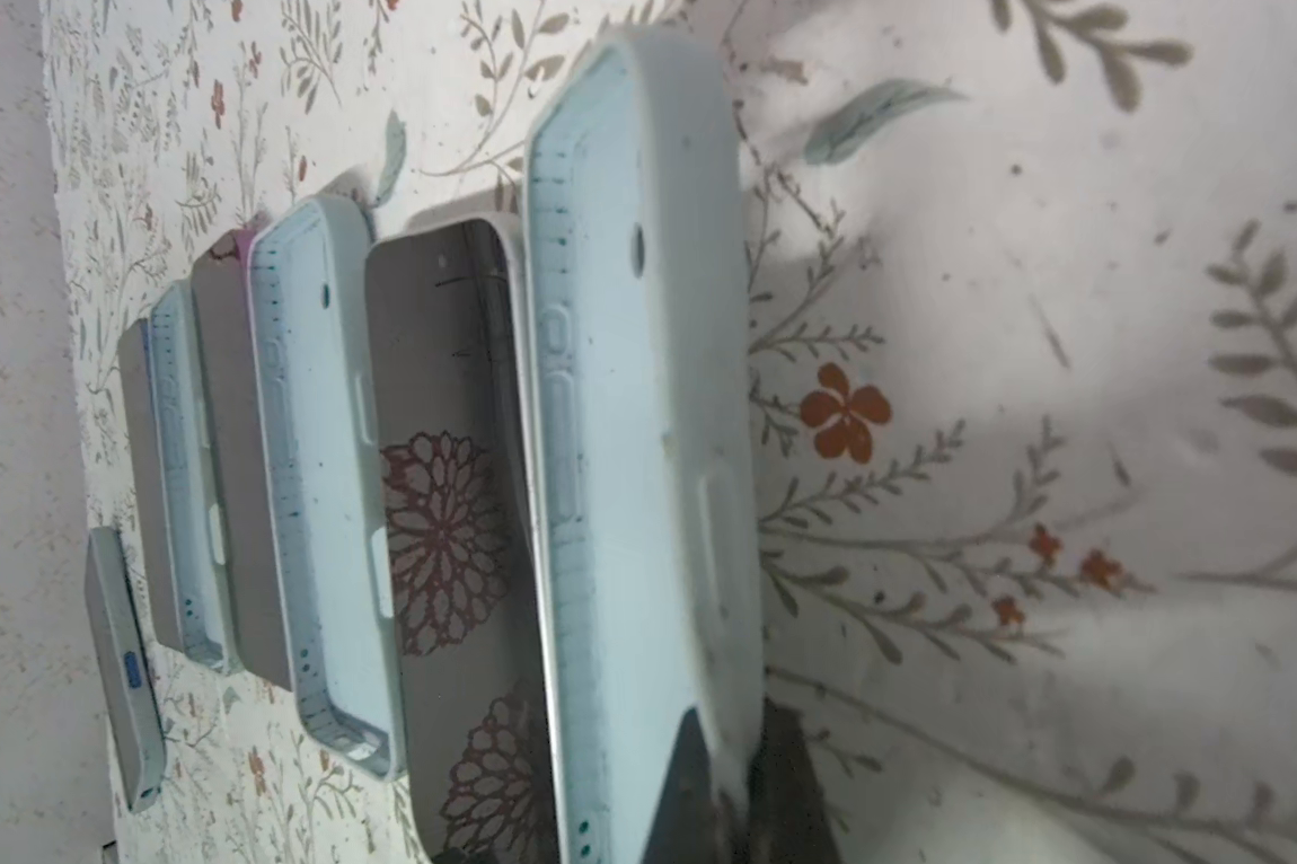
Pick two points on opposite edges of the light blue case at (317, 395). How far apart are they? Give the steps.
Physical size ≈ 15.4 cm
Edge pixels: (304, 202), (341, 753)
Size in the image = √((341 − 304)² + (753 − 202)²) = 552 px
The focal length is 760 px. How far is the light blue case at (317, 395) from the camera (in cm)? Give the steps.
Depth = focal length × physical size ÷ size in the image = 760 × 15.4 ÷ 552 = 21.2 cm
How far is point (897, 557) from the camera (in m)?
0.10
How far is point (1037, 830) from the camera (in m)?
0.09
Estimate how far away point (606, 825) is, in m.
0.15
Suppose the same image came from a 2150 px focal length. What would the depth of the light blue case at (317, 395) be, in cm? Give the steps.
Depth = focal length × physical size ÷ size in the image = 2150 × 15.4 ÷ 552 = 60.0 cm
